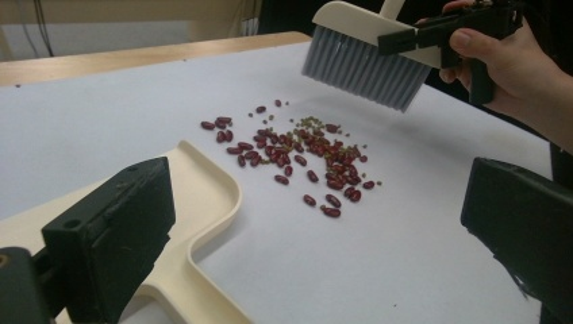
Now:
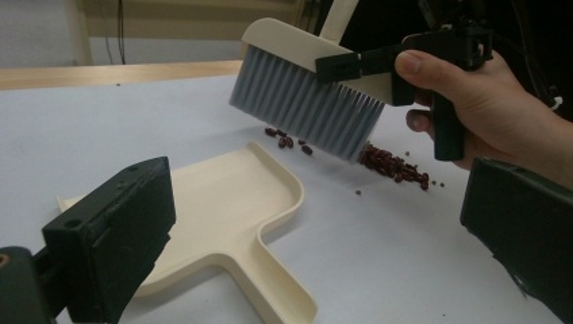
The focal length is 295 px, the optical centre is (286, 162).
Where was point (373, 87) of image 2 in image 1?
moved
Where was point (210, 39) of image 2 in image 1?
[150, 21]
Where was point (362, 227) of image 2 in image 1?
[309, 223]
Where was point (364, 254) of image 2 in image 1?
[311, 253]
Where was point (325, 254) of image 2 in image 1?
[268, 260]
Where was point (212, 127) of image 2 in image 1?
[138, 127]
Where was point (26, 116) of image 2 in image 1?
out of view
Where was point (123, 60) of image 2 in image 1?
[50, 50]
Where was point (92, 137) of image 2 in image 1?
out of view
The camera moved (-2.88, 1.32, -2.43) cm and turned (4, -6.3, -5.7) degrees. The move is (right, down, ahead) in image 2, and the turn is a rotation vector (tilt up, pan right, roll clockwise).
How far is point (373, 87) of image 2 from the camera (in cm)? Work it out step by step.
In image 1: it moved, so can't triangulate
Estimated depth ≈ 26.6 cm
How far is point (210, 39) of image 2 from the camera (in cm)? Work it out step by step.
In image 1: (150, 21)
Lens distortion: small
Without the rotation = (150, 21) rotated by (-4, 6.3, 5.7) degrees = (203, 40)
Shift in x = 203 − 210 = -7 px, too small to triangulate
Estimated depth ≈ 160.3 cm
